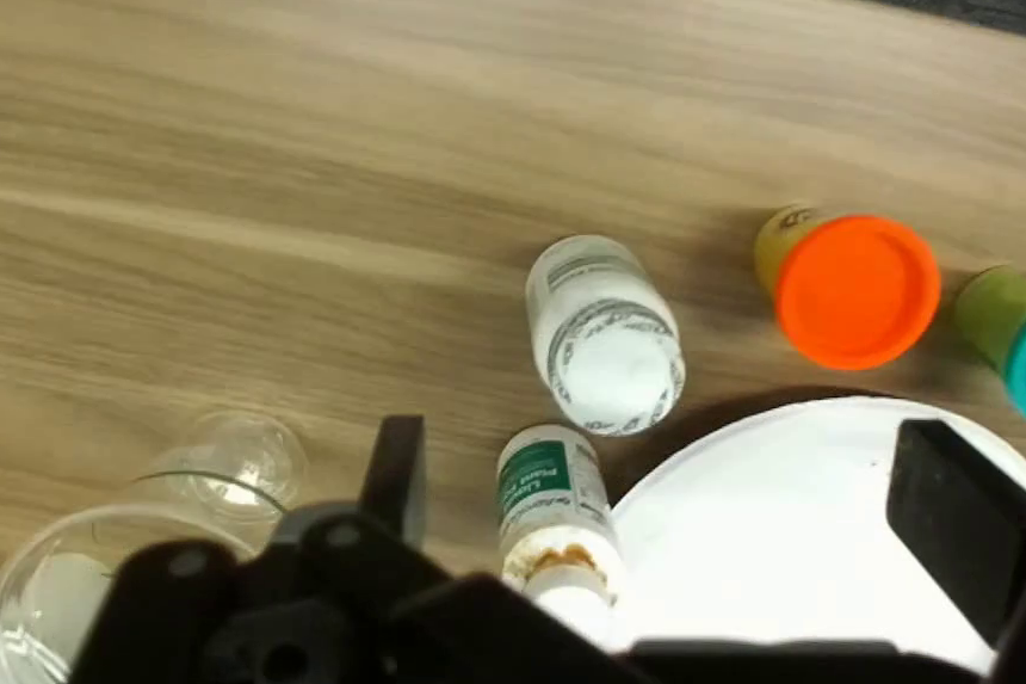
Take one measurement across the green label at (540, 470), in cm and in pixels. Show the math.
Actual size ≈ 2.8 cm
Edges: (499, 488), (566, 459)
Size in pixels = sqrt((566 - 499)^2 + (488 - 459)^2) = 73 px
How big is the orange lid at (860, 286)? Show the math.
Actual size ≈ 5.0 cm
Edges: (799, 349), (915, 232)
Size in pixels = sqrt((915 - 799)^2 + (349 - 232)^2) = 165 px
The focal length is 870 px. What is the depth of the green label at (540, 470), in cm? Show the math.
Depth = focal length * actual size / size in pixels = 870 * 2.8 / 73 = 33.4 cm
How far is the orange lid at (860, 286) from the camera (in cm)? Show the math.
Depth = focal length * actual size / size in pixels = 870 * 5.0 / 165 = 26.4 cm
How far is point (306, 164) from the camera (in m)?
0.320
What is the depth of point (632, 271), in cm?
28.9
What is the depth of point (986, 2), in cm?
133.9
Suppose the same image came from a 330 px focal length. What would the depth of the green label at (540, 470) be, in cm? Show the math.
Depth = focal length * actual size / size in pixels = 330 * 2.8 / 73 = 12.7 cm
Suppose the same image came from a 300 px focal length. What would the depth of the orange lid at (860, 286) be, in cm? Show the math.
Depth = focal length * actual size / size in pixels = 300 * 5.0 / 165 = 9.1 cm
